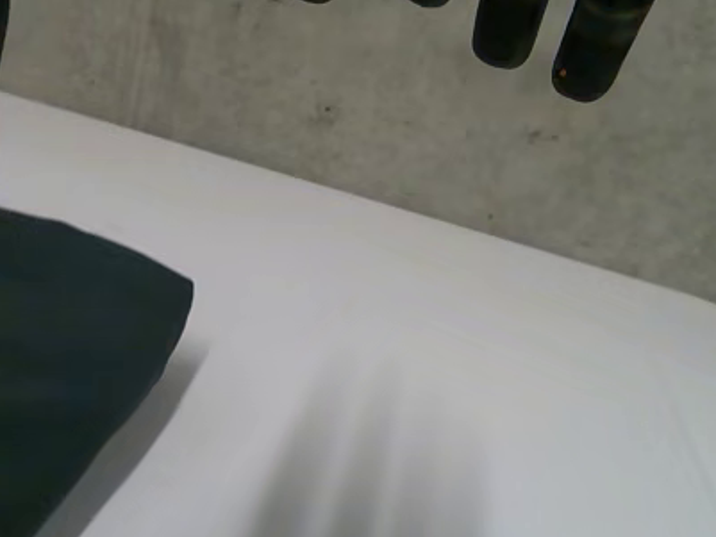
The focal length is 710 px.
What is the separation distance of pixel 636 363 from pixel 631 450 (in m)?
0.13

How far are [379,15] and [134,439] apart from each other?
19.59 inches

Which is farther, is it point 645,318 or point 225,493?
point 645,318

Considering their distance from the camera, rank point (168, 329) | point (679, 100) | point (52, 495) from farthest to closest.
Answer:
point (679, 100), point (168, 329), point (52, 495)

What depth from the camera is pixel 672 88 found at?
657mm

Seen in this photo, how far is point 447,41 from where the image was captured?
2.199 ft

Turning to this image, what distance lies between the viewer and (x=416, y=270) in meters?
0.58

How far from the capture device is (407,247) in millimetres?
629

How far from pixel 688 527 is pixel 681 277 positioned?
1.326ft

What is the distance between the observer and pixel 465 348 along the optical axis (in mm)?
472

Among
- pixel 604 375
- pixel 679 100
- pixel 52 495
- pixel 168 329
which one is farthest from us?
pixel 679 100

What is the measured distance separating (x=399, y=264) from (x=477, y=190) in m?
0.18

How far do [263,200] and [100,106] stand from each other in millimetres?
251

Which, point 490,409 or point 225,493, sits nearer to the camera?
point 225,493

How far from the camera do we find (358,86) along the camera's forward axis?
69.8 centimetres

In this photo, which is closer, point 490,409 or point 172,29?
point 490,409

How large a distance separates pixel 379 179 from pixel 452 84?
11.8cm

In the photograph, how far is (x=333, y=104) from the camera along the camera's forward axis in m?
0.71

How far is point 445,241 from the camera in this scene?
0.67m

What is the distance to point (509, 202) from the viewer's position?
0.72 meters

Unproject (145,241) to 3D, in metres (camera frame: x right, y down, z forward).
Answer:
(-0.151, -0.019, 0.488)

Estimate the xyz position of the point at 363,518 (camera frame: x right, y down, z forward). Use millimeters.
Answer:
(2, 107, 304)

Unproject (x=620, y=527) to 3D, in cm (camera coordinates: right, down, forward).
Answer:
(12.3, 12.3, 34.6)
